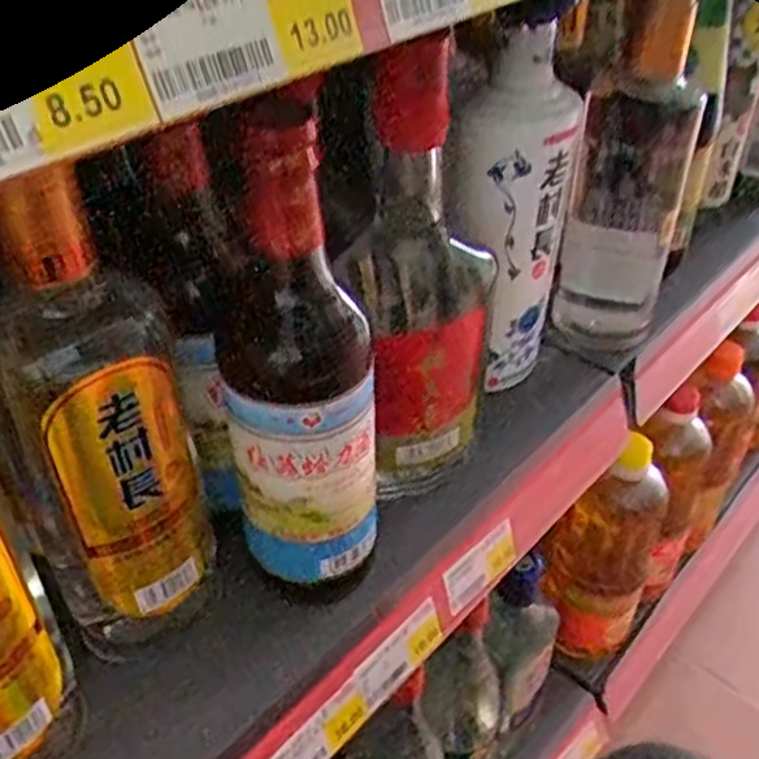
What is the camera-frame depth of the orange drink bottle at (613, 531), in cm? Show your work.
Edge pixels: (633, 431), (566, 656)
Physical span across the view ~ 20.7 cm
Span in pixels = sqrt((633 - 566)**2 + (656 - 431)**2) = 235 px
Focal length ~ 810 px
Distance from the camera = focal length * physical span / span in pixels = 810 * 20.7 / 235 = 71.3 cm
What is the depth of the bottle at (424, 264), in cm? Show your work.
Edge pixels: (376, 62), (454, 467)
Physical span across the view ~ 20.0 cm
Span in pixels = sqrt((454 - 376)**2 + (467 - 62)**2) = 412 px
Distance from the camera = focal length * physical span / span in pixels = 810 * 20.0 / 412 = 39.3 cm
